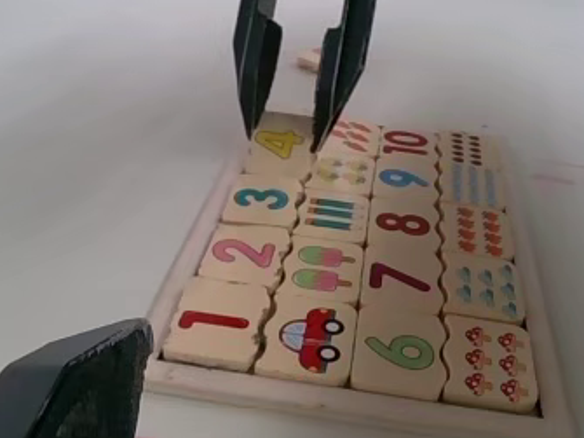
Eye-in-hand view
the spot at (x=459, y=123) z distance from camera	37cm
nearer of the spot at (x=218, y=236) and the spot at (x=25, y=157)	the spot at (x=218, y=236)
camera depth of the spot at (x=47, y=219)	26cm
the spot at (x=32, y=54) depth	40cm
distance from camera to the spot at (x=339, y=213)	27cm
